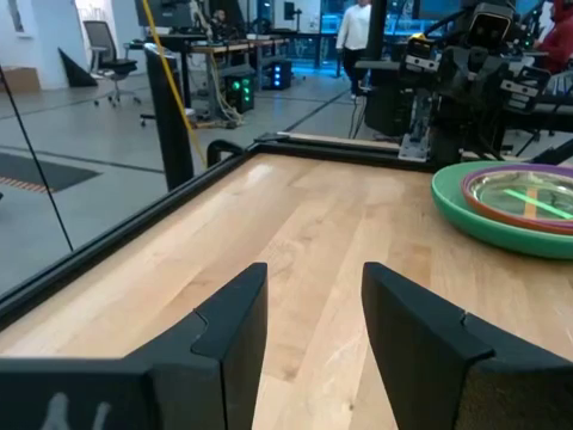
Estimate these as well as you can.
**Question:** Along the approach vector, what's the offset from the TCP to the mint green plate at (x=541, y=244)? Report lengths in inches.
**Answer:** I'd say 11.1in.

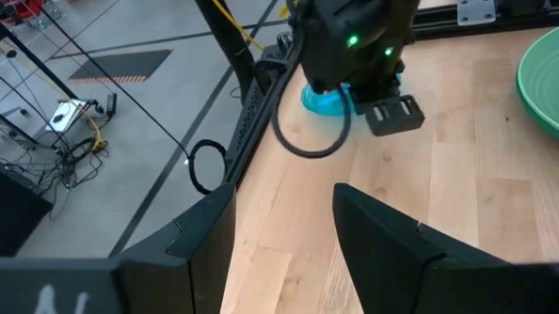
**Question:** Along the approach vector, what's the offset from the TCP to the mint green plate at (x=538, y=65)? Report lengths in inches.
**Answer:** I'd say 11.3in.

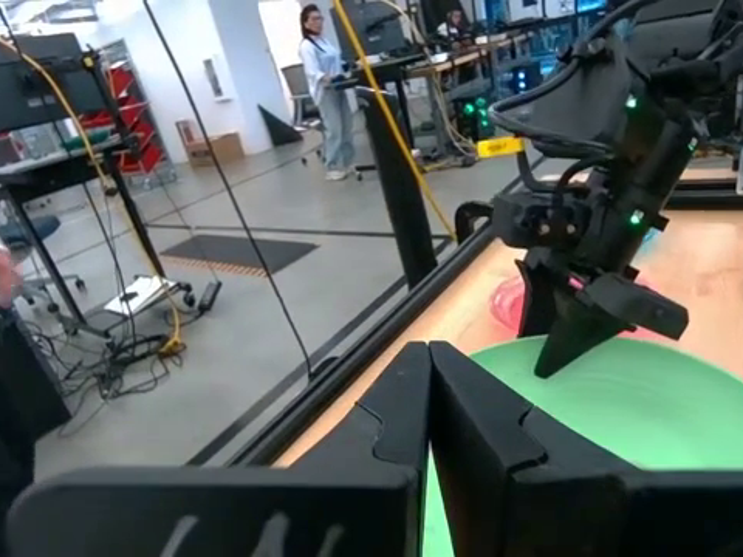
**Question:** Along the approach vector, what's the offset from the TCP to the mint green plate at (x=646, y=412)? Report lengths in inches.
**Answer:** I'd say 7.5in.

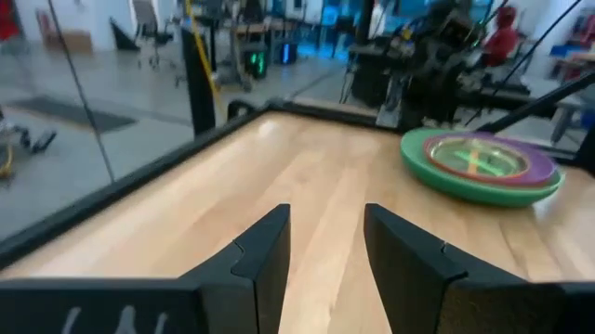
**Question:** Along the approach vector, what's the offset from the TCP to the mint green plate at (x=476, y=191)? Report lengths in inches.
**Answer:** I'd say 11.5in.

